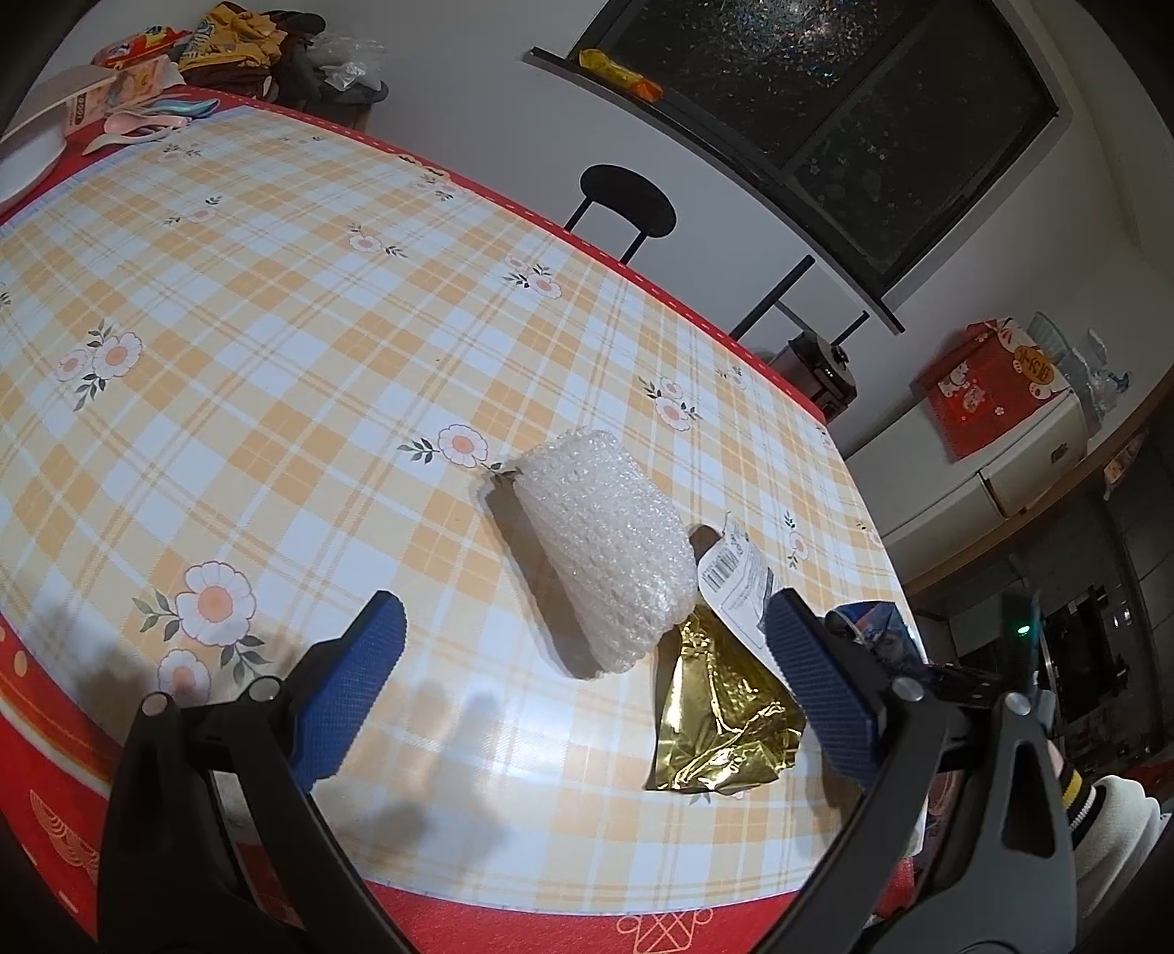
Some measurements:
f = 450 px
**Question:** How far should the jaws open to grab the bubble-wrap roll, in mm? Tell me briefly.
**Answer:** Somewhere near 69 mm.

**Question:** Judging from the image, how far is the bubble-wrap roll seen at (613, 538) from the crinkled gold foil wrapper seen at (731, 723), in mm? Tell me briefly.
**Answer:** Somewhere around 130 mm.

**Question:** How far does the bubble-wrap roll lie from the point of view of this shot, in mm? Tell me briefly.
**Answer:** About 214 mm from the camera.

